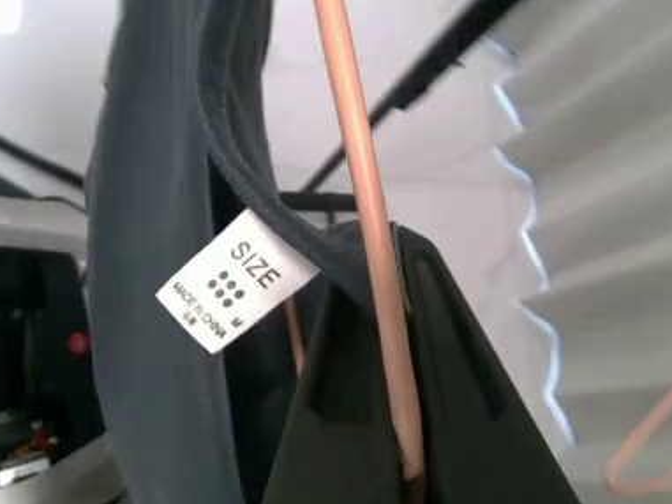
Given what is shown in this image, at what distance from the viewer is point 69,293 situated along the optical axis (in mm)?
832

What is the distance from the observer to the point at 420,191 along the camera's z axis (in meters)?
1.420

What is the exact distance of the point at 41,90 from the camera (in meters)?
1.130

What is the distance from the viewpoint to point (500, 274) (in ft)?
4.741

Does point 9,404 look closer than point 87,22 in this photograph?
Yes

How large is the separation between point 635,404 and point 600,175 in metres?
0.519

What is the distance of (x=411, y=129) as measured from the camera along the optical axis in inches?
57.35

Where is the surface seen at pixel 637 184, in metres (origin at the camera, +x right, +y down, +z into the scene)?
(0.644, -0.145, 1.217)

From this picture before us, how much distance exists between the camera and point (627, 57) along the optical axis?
48.20 inches

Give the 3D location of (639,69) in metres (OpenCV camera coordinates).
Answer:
(0.633, -0.381, 1.189)

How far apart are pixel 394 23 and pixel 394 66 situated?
0.128 m

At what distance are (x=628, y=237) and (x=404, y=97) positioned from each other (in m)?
0.697

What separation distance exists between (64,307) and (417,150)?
0.924 m

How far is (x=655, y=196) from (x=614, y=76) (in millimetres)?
278

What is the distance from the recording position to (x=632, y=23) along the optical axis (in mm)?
1232

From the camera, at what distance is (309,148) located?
1.329m

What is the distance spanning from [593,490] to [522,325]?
0.404 m

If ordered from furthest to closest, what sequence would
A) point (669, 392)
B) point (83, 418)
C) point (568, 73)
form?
point (568, 73)
point (669, 392)
point (83, 418)

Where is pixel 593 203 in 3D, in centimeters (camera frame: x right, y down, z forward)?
(59.8, -11.3, 132.7)

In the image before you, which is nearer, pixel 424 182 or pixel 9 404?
pixel 9 404

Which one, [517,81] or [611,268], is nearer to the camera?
[611,268]

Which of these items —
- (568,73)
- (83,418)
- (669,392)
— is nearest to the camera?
(83,418)

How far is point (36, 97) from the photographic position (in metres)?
1.122
